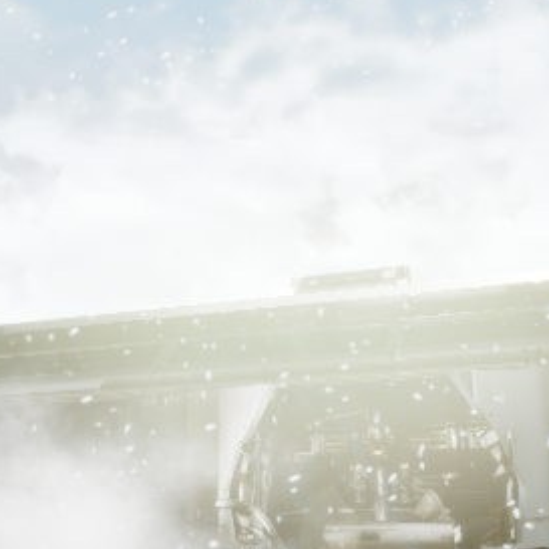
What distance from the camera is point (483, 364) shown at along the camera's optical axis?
7.90 meters

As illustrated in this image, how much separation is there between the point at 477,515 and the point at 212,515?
26.3ft

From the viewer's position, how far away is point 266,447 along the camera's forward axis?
8.65 metres

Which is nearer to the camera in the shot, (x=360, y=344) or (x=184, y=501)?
(x=184, y=501)

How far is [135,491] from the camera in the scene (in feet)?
29.8

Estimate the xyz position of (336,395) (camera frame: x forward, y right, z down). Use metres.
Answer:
(15.62, 1.58, 2.98)

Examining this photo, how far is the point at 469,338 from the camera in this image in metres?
13.0

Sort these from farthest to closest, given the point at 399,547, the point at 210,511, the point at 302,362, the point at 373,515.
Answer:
1. the point at 373,515
2. the point at 399,547
3. the point at 302,362
4. the point at 210,511

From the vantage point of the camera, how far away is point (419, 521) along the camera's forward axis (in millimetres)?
13776

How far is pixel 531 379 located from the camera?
23.3 ft

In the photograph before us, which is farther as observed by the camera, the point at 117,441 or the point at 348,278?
the point at 348,278

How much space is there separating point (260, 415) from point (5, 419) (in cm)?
418

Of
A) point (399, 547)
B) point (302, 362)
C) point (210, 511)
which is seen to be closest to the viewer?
point (210, 511)

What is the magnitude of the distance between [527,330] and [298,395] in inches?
233

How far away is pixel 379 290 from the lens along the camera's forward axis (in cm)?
1139

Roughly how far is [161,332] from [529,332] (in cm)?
720

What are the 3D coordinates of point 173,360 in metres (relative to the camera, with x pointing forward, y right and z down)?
(15.28, -2.24, 2.04)

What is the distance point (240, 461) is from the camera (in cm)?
825

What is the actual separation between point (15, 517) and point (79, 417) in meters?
1.63

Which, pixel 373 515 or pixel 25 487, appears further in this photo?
pixel 373 515

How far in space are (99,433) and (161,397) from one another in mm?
961

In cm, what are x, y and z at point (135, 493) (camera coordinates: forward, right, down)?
(909, -184, 301)

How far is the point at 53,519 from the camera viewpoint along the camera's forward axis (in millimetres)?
9217
